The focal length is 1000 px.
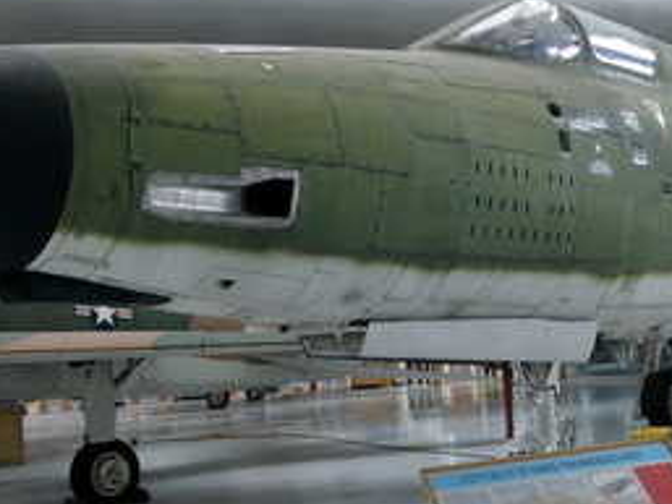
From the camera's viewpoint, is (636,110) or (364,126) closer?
(364,126)

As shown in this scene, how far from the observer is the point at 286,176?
11.1 feet

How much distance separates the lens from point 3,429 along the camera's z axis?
13.8m

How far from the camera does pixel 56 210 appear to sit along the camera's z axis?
2989 millimetres

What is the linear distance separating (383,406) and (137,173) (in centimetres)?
1802

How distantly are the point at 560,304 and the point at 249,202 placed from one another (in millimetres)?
1690

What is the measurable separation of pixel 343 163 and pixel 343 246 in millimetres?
297

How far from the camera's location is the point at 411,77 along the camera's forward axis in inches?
158

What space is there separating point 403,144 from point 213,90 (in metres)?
0.77

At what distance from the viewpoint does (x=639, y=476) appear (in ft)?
11.7

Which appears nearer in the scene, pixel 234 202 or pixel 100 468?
pixel 234 202

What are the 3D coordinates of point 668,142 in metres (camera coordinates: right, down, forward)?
(1.68, -0.56, 4.95)

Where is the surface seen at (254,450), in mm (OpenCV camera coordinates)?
(-1047, 2599, 13216)

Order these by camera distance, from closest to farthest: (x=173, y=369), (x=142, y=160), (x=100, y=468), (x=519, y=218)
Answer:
(x=142, y=160) → (x=519, y=218) → (x=100, y=468) → (x=173, y=369)

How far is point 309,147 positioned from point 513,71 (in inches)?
56.4

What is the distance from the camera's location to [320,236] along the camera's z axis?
3.49 m

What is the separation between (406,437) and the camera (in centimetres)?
1327

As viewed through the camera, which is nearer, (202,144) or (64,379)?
(202,144)

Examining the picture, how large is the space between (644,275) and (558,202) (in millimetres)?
750

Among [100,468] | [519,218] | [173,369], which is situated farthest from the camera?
[173,369]

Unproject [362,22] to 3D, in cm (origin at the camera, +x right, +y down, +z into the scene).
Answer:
(26, -222, 960)

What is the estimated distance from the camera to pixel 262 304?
11.8 ft

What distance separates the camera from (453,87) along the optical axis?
13.4 ft
